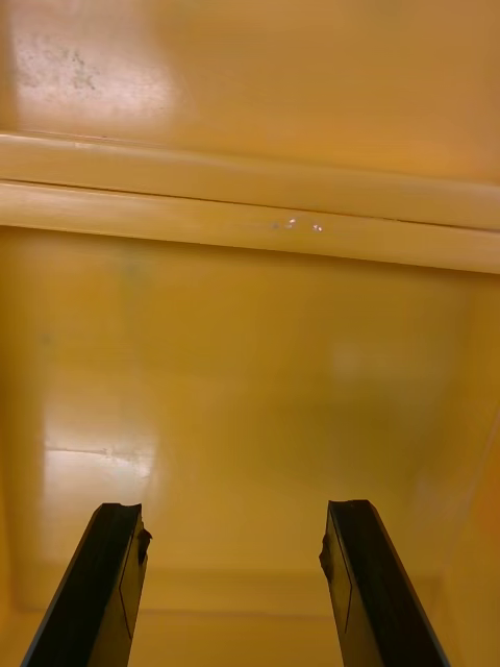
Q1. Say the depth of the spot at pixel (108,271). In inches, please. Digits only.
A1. 8.4

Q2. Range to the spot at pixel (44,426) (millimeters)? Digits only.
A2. 241

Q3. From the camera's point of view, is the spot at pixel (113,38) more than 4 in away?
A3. Yep.

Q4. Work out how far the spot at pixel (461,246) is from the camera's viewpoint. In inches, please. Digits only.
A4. 5.9

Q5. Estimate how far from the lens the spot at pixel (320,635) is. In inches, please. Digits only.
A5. 11.2

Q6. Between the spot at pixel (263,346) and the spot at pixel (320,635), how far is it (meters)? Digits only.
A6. 0.219

